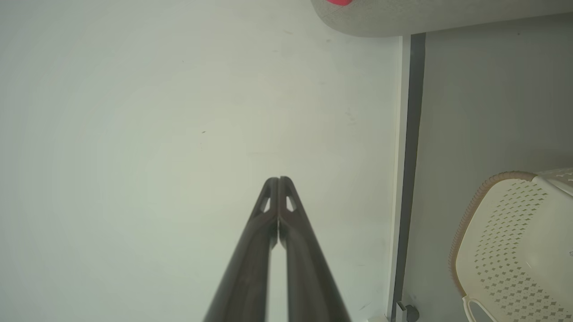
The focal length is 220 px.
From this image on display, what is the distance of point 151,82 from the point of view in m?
0.465

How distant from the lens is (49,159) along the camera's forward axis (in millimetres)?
475

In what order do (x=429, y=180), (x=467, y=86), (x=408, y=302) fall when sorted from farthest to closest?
(x=408, y=302), (x=429, y=180), (x=467, y=86)

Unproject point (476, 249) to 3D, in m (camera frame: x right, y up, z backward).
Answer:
(0.341, -0.130, -0.388)

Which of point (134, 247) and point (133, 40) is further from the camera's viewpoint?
point (134, 247)

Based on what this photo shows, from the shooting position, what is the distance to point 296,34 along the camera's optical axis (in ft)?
1.577

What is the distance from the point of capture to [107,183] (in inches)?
20.38

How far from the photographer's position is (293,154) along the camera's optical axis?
0.578 m

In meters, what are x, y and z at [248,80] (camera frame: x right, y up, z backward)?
(-0.091, 0.221, -0.497)

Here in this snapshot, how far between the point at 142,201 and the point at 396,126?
27.38 inches

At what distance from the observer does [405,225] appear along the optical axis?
0.664 meters

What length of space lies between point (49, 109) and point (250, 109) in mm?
428

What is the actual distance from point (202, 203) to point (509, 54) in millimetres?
692

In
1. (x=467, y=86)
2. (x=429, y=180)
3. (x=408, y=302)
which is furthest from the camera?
(x=408, y=302)

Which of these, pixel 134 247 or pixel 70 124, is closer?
pixel 70 124

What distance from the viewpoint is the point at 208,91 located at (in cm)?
49.0

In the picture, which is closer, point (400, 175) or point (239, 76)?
point (239, 76)

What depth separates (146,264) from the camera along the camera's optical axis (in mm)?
610

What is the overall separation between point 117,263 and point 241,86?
58.2 centimetres

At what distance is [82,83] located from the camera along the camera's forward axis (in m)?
0.440

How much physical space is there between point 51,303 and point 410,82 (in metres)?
1.162

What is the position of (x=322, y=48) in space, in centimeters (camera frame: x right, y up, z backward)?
(7.7, 29.6, -50.1)

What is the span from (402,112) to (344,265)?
50.8cm
